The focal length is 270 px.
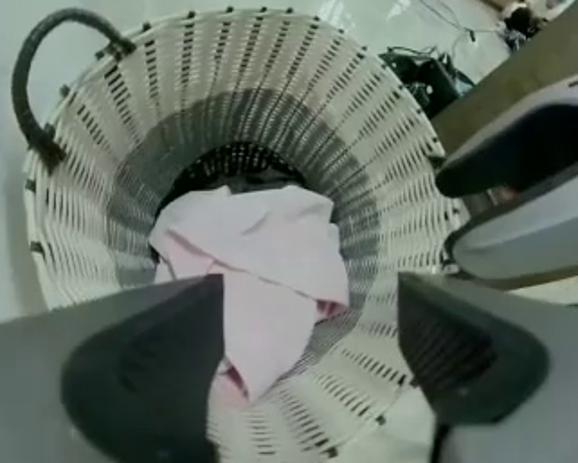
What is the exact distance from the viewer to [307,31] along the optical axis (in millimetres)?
284

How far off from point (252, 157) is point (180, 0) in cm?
68.8

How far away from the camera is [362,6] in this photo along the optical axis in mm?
1014

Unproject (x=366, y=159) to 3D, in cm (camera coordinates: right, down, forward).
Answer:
(11.6, -10.4, 38.3)

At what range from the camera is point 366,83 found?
315 millimetres

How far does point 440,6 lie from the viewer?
140.5 centimetres

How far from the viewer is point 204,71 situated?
29.4 centimetres

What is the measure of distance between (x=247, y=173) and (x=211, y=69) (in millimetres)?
262

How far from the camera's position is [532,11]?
1.553 meters

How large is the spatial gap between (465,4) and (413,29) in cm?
161.7

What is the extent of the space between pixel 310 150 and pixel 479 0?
3.840m

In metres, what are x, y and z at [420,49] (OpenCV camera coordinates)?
(0.689, -0.910, 1.081)

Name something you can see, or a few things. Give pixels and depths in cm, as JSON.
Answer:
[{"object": "basket", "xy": [285, 67], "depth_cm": 33.8}]

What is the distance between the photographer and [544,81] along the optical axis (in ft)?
1.052

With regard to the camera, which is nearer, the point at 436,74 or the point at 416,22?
the point at 436,74

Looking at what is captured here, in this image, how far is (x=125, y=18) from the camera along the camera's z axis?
0.579 metres

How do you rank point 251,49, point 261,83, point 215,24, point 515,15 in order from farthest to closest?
point 515,15 > point 261,83 > point 251,49 > point 215,24

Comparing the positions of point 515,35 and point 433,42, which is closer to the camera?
point 433,42
